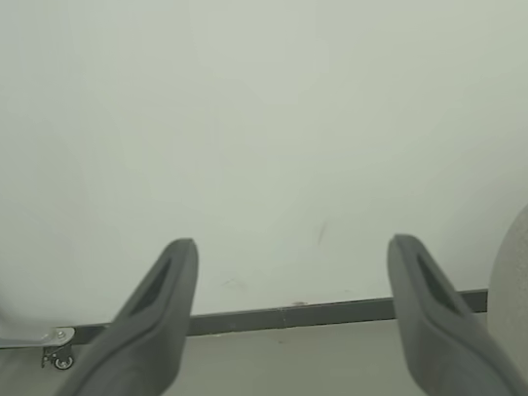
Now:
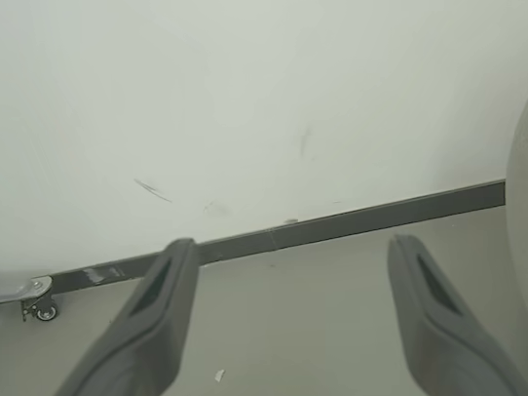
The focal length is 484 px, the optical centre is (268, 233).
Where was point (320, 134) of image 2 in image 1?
[335, 230]
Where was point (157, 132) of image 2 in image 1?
[194, 212]
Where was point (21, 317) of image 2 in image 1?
[40, 363]
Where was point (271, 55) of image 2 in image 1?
[301, 162]
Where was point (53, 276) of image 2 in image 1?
[75, 328]
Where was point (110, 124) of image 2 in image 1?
[155, 201]
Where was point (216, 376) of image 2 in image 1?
out of view
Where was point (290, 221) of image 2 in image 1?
[300, 303]
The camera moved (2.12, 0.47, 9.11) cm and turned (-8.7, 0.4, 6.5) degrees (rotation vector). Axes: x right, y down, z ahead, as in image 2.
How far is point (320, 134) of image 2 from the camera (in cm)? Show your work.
In image 1: (335, 230)
Lens distortion: small
Without the rotation = (335, 230) rotated by (8.7, -0.4, -6.5) degrees = (327, 149)
Disparity in y = 149 - 134 = 15 px
Pixels from centre = 149 - 233 = -84 px
Depth = (focal length × move down - pixels from centre × move ahead) / disparity = (484 × 0.47 - (-84) × 9.11) / 15 = (227.48 - (-765.24)) / 15 = 992.72 / 15 = 66.2 cm
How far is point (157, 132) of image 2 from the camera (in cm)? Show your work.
In image 1: (194, 212)
Lens distortion: small
Without the rotation = (194, 212) rotated by (8.7, -0.4, -6.5) degrees = (183, 146)
Disparity in x = 183 - 157 = 26 px
Pixels from centre = 183 - 268 = -85 px
Depth = (focal length × move right - pixels from centre × move ahead) / disparity = (484 × 2.12 - (-85) × 9.11) / 26 = (1026.08 - (-774.35)) / 26 = 1800.43 / 26 = 69.2 cm
